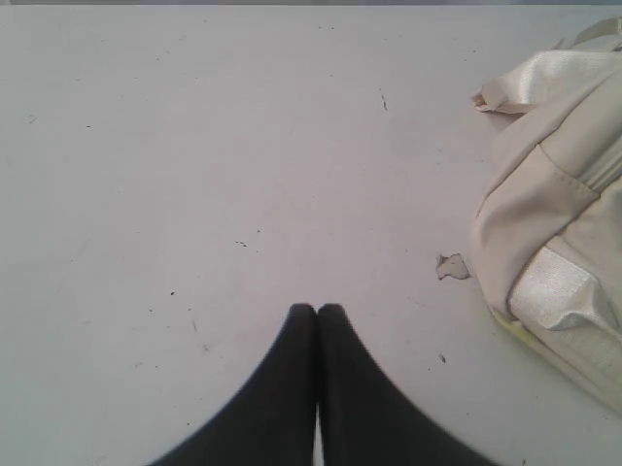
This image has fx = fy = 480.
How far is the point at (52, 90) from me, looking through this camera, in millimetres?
481 millimetres.
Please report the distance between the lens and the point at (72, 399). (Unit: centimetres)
24.4 centimetres.
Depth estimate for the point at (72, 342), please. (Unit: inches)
10.6 inches.
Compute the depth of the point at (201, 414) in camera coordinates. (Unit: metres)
0.239 metres.
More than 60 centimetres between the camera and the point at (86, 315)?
No.
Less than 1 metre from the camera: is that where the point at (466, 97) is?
Yes.
